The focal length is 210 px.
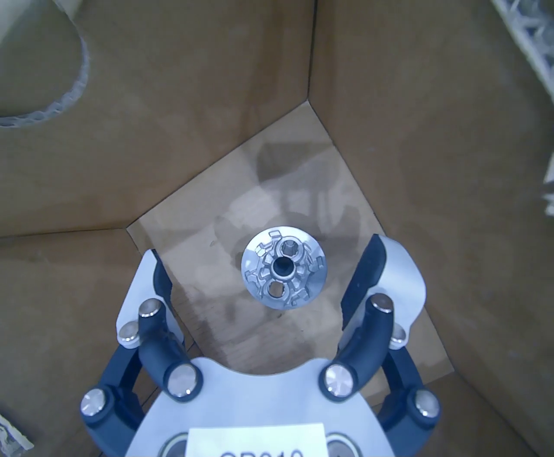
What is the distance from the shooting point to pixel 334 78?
0.391ft

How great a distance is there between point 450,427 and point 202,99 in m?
0.290

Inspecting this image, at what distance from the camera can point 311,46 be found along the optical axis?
0.118 m

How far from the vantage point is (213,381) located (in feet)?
0.198

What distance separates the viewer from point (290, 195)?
19.3cm

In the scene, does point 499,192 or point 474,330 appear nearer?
point 499,192

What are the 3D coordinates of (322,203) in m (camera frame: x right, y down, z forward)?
(0.046, -0.027, 0.190)

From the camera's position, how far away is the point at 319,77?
135mm

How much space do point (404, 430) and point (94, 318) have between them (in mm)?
191

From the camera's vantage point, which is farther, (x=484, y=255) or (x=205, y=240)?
(x=205, y=240)

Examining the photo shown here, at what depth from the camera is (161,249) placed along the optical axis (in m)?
0.216

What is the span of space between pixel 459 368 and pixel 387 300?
181 mm

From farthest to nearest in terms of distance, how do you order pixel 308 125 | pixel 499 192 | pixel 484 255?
1. pixel 308 125
2. pixel 484 255
3. pixel 499 192

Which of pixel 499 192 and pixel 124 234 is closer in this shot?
pixel 499 192

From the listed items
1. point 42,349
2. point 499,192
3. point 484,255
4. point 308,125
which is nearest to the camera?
point 499,192

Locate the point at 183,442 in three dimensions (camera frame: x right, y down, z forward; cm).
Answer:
(-2.1, 4.9, 4.9)

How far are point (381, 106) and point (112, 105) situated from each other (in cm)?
12.1

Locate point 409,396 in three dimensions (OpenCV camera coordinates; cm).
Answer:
(4.8, 5.5, 7.0)

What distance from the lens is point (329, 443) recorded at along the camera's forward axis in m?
0.050

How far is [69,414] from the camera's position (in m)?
0.108

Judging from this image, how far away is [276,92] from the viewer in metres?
0.143

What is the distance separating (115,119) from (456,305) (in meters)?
0.218

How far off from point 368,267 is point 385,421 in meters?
0.053
